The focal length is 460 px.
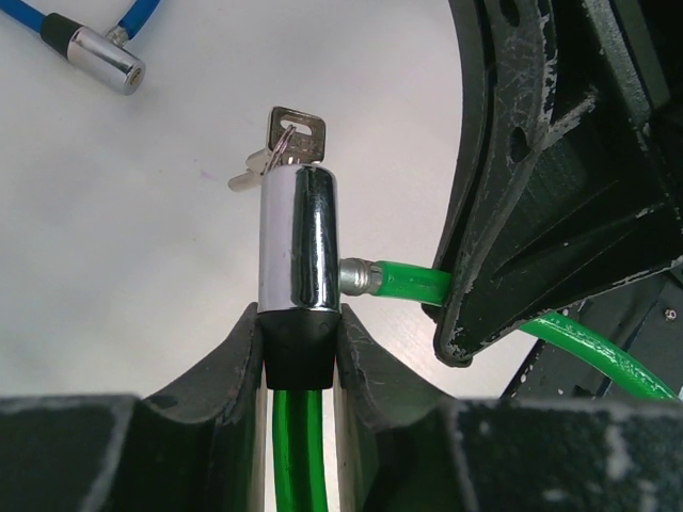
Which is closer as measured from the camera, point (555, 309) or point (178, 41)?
point (555, 309)

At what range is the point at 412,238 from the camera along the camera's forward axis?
1.120 feet

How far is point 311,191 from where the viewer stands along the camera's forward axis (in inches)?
4.85

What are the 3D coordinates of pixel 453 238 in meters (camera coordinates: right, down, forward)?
(0.037, -0.006, 0.158)

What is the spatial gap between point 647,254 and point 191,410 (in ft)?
0.455

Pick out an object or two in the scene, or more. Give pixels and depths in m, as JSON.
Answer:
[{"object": "key", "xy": [295, 137], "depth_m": 0.138}]

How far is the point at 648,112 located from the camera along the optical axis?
0.113 m

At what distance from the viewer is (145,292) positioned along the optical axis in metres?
0.271

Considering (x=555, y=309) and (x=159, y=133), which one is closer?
(x=555, y=309)

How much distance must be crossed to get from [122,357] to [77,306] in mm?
40

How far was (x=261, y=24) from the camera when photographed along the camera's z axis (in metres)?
0.337

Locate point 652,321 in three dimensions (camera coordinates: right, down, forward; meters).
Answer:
(0.257, 0.055, 0.396)

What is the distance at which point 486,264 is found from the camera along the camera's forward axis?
14.8 cm

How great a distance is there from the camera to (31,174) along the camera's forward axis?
0.861 ft

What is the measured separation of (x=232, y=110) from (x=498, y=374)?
26.9cm

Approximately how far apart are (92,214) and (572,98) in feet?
0.854

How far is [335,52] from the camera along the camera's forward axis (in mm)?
354

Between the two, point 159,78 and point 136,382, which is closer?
point 136,382
